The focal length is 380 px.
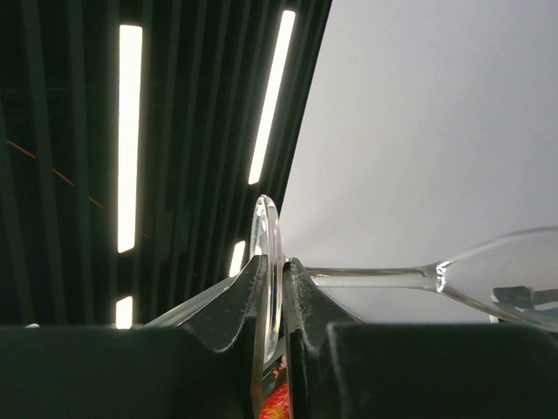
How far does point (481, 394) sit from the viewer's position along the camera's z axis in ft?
0.096

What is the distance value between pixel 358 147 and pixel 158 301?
203.9 cm

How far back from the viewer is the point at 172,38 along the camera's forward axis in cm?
165.9

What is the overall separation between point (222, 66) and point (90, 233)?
1.076 m

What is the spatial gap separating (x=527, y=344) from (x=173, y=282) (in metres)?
2.600

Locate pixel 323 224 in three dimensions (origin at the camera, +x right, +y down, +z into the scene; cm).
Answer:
(10.6, 3.6, 89.5)

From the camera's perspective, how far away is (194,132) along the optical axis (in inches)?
81.13

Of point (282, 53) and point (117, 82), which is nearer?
point (117, 82)

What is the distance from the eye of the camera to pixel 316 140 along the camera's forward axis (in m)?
0.837

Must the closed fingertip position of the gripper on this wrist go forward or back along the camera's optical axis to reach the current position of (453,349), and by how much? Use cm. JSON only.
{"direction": "back", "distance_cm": 11.7}

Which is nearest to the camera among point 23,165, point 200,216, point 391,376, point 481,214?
point 391,376

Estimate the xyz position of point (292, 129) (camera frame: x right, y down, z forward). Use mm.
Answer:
(99, -581, 2763)

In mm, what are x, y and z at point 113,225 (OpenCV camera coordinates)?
(-819, 80, 1870)

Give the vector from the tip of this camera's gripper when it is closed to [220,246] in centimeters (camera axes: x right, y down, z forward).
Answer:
(-42.4, 24.9, 258.9)

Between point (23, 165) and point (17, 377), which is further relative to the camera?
point (23, 165)

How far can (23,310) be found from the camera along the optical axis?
1675 millimetres

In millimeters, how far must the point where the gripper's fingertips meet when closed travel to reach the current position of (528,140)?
617

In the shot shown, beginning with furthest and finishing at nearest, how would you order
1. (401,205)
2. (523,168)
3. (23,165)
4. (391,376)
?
(23,165) → (401,205) → (523,168) → (391,376)

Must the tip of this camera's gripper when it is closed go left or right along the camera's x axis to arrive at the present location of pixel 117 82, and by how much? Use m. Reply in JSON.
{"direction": "left", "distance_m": 0.664}

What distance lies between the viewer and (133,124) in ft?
5.569

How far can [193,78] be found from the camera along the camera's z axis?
1.874 meters

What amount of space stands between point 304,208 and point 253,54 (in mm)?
1497

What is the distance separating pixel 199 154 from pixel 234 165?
34.2 cm

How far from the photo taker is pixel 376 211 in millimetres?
801

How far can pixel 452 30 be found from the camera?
0.614m

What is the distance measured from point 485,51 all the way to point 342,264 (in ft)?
1.711

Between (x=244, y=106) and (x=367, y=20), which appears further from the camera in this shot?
(x=244, y=106)
